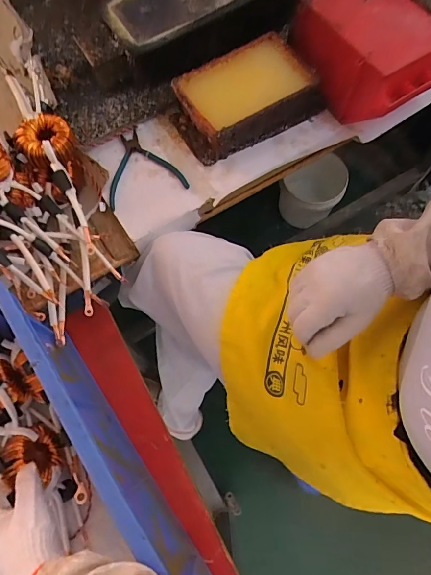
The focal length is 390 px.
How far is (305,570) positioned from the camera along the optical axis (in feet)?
3.664

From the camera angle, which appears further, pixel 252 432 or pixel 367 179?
pixel 367 179

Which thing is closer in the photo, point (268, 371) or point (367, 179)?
point (268, 371)

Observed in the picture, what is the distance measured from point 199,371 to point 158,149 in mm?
404

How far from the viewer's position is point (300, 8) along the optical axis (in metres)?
0.566

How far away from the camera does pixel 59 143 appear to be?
0.559 metres

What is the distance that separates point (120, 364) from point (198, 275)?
0.208 m

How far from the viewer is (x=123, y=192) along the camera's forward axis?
1.991ft

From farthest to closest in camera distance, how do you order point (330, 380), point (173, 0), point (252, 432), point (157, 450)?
point (173, 0) > point (157, 450) > point (252, 432) > point (330, 380)

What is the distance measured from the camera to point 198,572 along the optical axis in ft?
1.623

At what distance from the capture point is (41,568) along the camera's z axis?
1.101ft

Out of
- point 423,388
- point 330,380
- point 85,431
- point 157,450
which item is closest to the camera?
point 423,388

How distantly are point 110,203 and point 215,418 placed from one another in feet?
3.290

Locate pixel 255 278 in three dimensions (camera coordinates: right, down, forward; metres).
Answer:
(0.055, -0.012, 0.535)

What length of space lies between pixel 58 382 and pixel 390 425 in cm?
35.2

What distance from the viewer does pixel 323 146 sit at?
60.8 centimetres

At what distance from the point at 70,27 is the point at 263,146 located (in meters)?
0.462

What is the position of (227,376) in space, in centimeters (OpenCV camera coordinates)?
(1.6, 11.7, 51.4)

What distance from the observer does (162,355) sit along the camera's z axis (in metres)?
0.715

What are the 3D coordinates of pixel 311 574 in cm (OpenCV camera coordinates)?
(27.0, 80.8, 111.0)

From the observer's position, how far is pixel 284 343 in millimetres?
485

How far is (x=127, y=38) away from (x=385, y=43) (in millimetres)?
399
